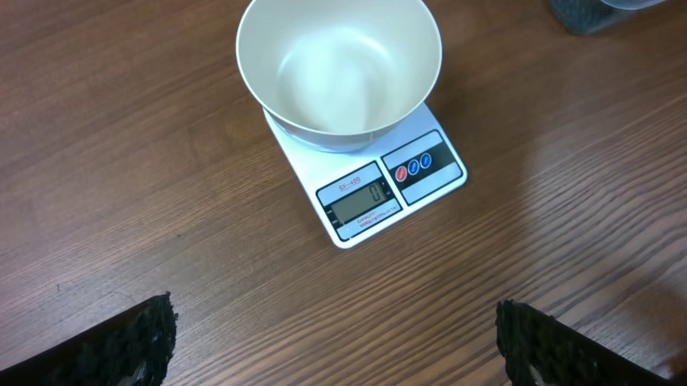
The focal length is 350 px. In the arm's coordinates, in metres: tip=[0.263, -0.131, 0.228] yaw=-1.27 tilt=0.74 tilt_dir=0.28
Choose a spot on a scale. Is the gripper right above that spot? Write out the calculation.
Scale: at (373, 183)
Spot straight below the gripper: (337, 303)
Error right in the picture ≈ 0.032 m
Error up in the picture ≈ 0.110 m
Picture right, in the arm's axes = (cos(yaw), sin(yaw)) = (cos(-1.27), sin(-1.27)) = (0.296, -0.955)
Picture up, in the arm's axes = (-sin(yaw), cos(yaw)) = (0.955, 0.296)
Move = error right × picture right + error up × picture up = 0.032 × (0.296, -0.955) + 0.110 × (0.955, 0.296) = (0.115, 0.002) m
New position = tip + move = (0.263, -0.131) + (0.115, 0.002) = (0.378, -0.129) m
Length of the move = √(0.115² + 0.002²) = 0.115 m
Lined up (within 0.02 m)? 0.115 ≥ 0.02, so no
